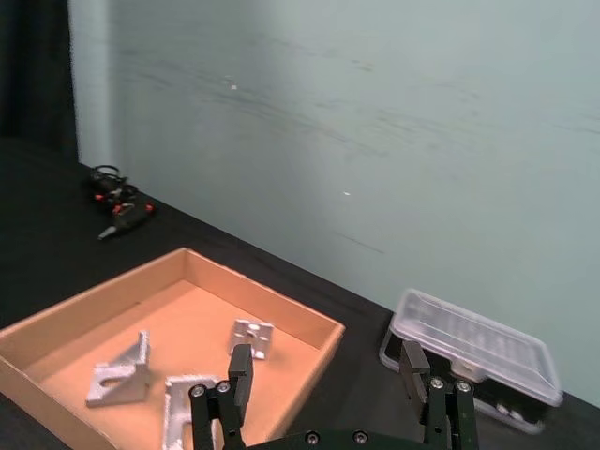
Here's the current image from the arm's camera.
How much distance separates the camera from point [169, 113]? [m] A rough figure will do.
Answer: 0.93 metres
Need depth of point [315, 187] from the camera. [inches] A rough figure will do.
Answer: 31 inches
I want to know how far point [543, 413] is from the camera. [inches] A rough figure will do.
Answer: 13 inches
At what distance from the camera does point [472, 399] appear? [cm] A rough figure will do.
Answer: 13 centimetres
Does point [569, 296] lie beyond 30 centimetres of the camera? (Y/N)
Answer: Y
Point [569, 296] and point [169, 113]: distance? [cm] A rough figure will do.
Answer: 93 centimetres
